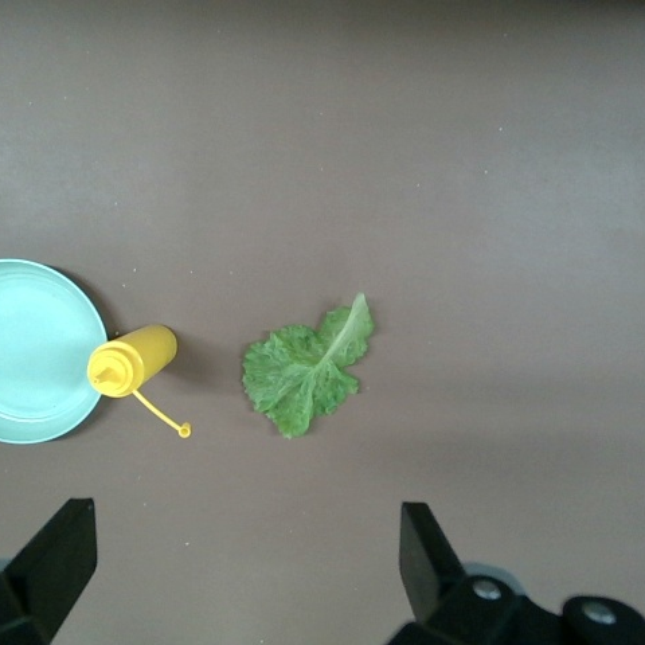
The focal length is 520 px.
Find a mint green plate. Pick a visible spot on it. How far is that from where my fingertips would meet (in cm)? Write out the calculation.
Where the fingertips would meet: at (252, 514), depth: about 16.4 cm
Mint green plate: at (12, 332), depth: about 56.3 cm
Forward = object depth - fingertip depth = 56.3 - 16.4 = 39.9 cm
Right of the fingertips: about -28.8 cm
Down from the fingertips: about -5.2 cm
Straight-line distance = sqrt(forward^2 + right^2 + down^2) = sqrt(39.9^2 + (-28.8)^2 + (-5.2)^2) = 49.5 cm
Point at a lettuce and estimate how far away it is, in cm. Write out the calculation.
Pixel: (297, 382)
Opposite edges: (250, 399), (366, 348)
Apparent size = sqrt((366 - 250)^2 + (399 - 348)^2) = 127 px
Actual size: about 13.7 cm
Distance from the camera = focal length * actual size / apparent size = 520 * 13.7 / 127 = 56.1 cm
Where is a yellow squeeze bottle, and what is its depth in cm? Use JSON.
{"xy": [126, 362], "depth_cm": 42.1}
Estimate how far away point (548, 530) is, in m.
0.596
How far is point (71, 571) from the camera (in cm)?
13.3
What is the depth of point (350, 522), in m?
0.596
